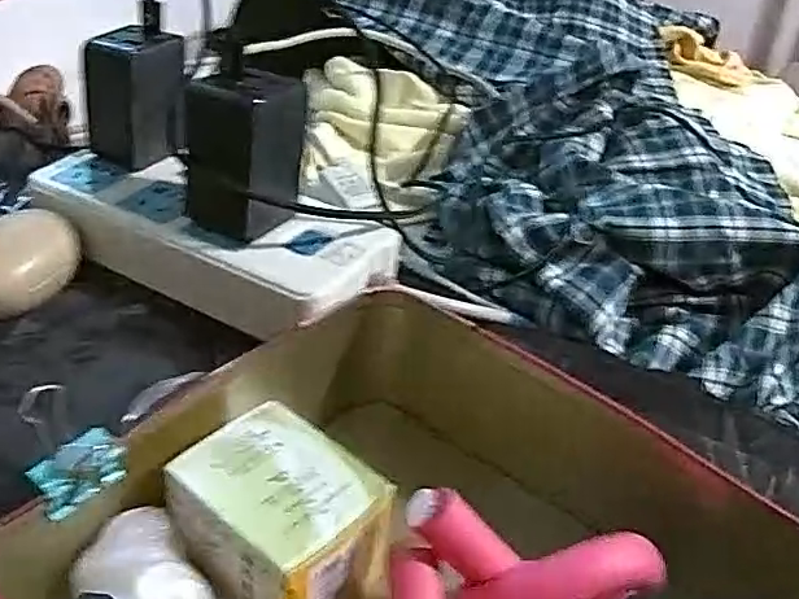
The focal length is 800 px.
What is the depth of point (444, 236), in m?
0.46
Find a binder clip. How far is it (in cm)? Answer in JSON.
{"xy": [79, 464], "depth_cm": 20.4}
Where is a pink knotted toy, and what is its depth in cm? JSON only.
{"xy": [524, 584], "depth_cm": 21.0}
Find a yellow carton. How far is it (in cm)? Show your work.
Position in the image: (279, 517)
Edges: (209, 577), (357, 458)
Size in pixels = √((357 - 209)² + (577 - 458)²) = 190 px
True size ≈ 5.5 cm
Depth = focal length × true size / size in pixels = 800 × 5.5 / 190 = 23.2 cm
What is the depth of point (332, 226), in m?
0.36
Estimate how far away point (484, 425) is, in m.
0.29
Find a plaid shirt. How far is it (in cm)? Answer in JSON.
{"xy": [631, 180], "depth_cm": 43.0}
